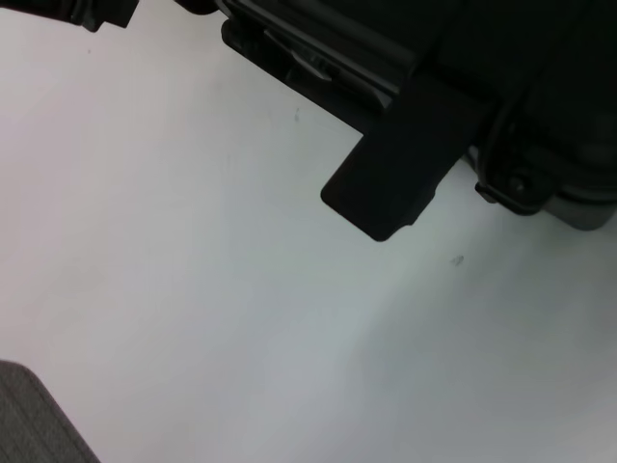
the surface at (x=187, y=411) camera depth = 0.337 m
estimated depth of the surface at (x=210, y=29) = 0.367 m
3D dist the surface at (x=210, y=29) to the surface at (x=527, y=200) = 0.250 m
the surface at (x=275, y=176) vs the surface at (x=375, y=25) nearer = the surface at (x=375, y=25)
